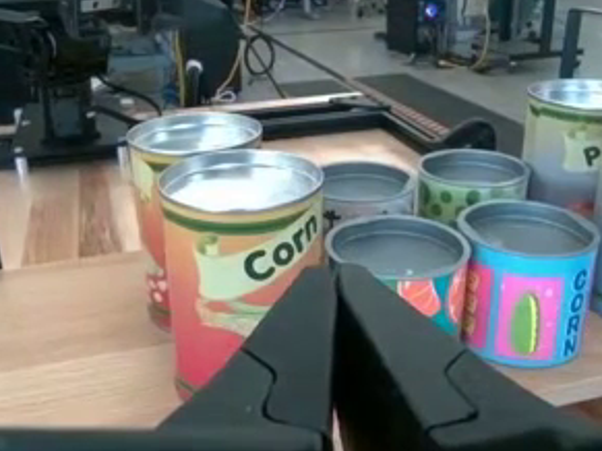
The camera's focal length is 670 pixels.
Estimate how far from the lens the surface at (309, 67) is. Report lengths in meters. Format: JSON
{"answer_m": 5.211}
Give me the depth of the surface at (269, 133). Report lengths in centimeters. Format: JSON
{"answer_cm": 80.4}
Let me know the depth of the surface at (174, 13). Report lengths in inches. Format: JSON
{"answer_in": 22.3}
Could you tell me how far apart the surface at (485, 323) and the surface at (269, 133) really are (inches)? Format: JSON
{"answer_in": 20.4}
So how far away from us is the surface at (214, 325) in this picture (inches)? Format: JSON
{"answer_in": 10.8}
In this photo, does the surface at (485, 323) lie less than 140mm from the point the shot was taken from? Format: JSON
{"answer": false}
